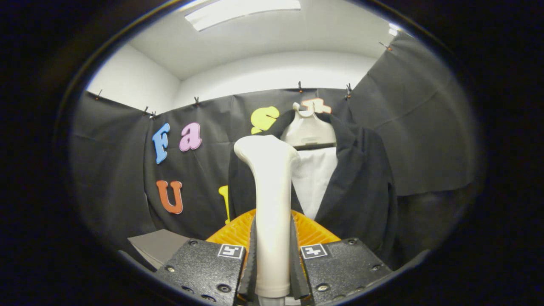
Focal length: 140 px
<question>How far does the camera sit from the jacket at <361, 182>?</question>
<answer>The camera is 261 millimeters from the jacket at <361, 182>.</answer>
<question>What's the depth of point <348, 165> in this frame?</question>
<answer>I'd estimate 262 millimeters.</answer>
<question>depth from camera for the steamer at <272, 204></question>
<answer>Depth: 113 millimeters.</answer>
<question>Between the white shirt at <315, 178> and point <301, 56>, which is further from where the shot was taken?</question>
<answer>That would be point <301, 56>.</answer>
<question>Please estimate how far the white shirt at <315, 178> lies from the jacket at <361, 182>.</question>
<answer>approx 111 millimeters</answer>
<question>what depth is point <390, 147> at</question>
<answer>Point <390, 147> sits about 485 millimeters away.</answer>
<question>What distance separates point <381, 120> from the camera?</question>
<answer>539 millimeters or so.</answer>
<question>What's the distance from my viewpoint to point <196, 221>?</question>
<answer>I'd say 722 millimeters.</answer>
